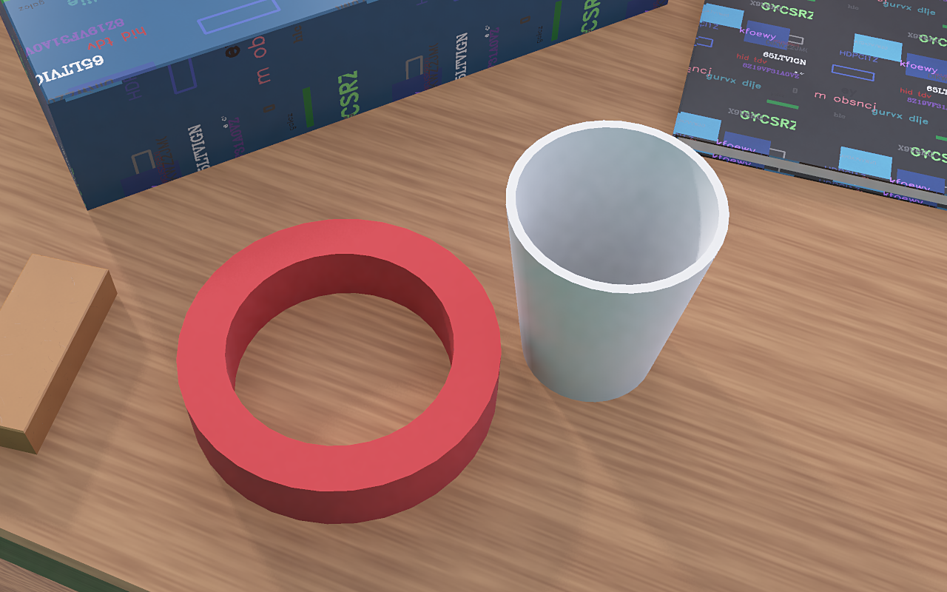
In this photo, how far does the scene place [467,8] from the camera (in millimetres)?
468

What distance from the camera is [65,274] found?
414mm

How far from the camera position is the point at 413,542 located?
14.86 inches

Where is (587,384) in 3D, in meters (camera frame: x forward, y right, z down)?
(0.396, 0.039, 0.030)

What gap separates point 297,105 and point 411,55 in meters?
0.051

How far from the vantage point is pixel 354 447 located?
0.370 meters

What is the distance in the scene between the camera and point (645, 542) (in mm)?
380

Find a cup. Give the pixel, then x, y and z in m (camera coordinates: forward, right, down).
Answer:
(611,234), at (0.410, 0.048, -0.022)

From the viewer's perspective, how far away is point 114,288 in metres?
0.425

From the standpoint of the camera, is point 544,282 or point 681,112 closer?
point 544,282

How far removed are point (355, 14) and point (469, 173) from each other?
76 mm

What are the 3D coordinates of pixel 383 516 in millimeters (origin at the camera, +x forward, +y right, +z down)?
(381, -29, 72)

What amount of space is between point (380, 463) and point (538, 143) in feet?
0.367

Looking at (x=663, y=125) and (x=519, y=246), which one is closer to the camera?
(x=519, y=246)

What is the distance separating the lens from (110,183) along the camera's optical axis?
445 mm

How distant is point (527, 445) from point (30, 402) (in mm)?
165

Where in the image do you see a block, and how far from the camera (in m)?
[46, 342], 0.398 m

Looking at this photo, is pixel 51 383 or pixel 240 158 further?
pixel 240 158

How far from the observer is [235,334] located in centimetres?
40.3
